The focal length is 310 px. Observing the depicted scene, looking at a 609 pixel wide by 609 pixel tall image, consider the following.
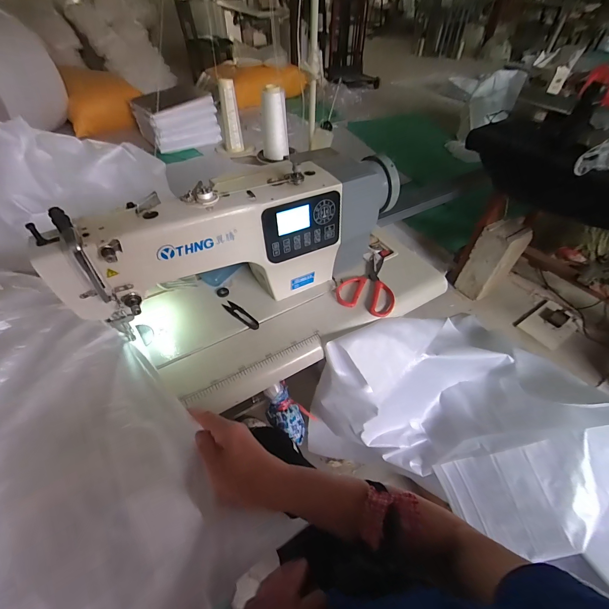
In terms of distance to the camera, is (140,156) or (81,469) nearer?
(81,469)

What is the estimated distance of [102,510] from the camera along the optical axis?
394 mm

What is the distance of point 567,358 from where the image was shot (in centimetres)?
139.8

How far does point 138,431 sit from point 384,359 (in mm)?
427

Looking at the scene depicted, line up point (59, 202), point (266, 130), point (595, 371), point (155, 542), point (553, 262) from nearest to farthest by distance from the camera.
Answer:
point (155, 542) → point (266, 130) → point (59, 202) → point (595, 371) → point (553, 262)

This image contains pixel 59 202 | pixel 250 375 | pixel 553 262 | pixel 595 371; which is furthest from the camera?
pixel 553 262

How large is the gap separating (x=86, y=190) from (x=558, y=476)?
5.334 ft

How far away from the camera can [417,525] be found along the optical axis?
0.343 metres

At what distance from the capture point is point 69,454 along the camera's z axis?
415 millimetres

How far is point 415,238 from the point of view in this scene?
203.8 centimetres

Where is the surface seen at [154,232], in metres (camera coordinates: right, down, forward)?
(-0.206, -0.099, 0.431)

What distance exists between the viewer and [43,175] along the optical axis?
3.395 feet

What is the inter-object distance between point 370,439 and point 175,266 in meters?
0.565

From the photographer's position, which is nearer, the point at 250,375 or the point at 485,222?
the point at 250,375

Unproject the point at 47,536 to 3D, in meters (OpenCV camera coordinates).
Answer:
(-0.312, 0.281, 0.379)

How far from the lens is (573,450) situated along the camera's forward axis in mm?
589

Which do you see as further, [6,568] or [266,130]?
[266,130]

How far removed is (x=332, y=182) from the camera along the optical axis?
54.3 cm

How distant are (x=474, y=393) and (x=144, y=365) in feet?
2.377

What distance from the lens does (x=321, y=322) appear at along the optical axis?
625 mm

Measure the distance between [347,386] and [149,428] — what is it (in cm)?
36.2

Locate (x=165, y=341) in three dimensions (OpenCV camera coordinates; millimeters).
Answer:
(-262, 69, 587)

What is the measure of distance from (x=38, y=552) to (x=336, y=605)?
1.193ft
